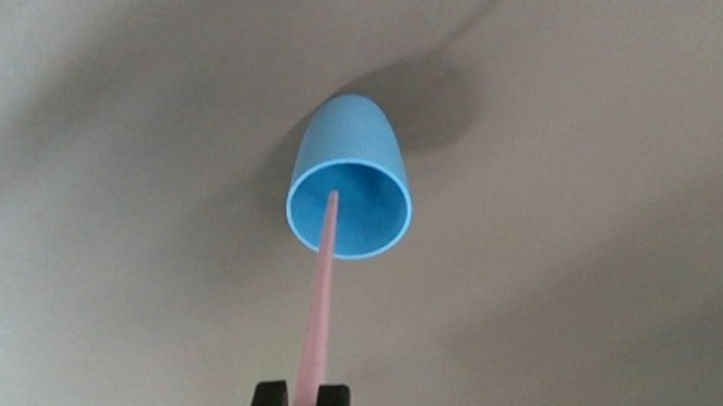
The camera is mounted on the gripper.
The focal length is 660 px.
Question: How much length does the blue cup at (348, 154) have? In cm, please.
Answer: Around 11.0 centimetres, longest side.

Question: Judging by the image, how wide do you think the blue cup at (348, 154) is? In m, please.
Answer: 0.074 metres, roughly.

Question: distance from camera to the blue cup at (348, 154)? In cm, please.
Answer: Maybe 37.9 centimetres.

